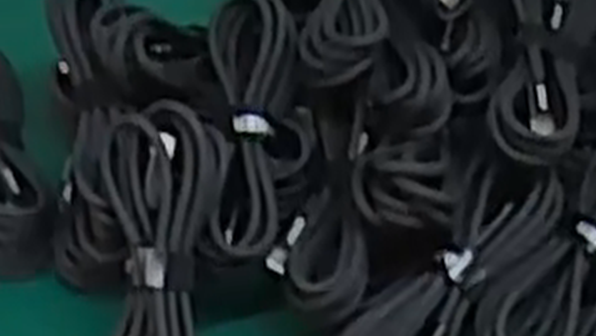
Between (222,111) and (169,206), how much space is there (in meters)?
0.049

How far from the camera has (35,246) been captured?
47.7cm

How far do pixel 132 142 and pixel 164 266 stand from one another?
4.5cm

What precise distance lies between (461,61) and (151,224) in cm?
14.5

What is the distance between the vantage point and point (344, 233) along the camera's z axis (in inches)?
17.93

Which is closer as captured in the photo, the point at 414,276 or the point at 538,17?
the point at 414,276

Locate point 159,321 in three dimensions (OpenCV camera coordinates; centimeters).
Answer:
(-4.6, 5.0, 43.3)

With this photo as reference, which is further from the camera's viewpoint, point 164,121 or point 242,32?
point 242,32

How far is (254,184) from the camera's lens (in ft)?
1.509

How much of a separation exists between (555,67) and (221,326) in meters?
0.157

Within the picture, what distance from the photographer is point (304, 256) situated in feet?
1.479

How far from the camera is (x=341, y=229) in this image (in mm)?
462

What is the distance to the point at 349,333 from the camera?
0.455 metres

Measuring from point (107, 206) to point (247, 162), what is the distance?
5.2 centimetres

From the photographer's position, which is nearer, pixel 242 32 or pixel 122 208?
pixel 122 208

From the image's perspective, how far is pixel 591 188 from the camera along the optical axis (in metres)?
0.489

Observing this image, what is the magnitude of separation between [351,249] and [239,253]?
0.038 metres

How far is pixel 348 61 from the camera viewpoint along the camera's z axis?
46.9 cm

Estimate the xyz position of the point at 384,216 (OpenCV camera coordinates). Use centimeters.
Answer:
(2.9, 1.6, 44.9)

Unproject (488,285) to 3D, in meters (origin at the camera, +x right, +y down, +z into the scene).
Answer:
(0.066, 0.041, 0.463)

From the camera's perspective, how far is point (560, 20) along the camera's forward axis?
0.516 metres
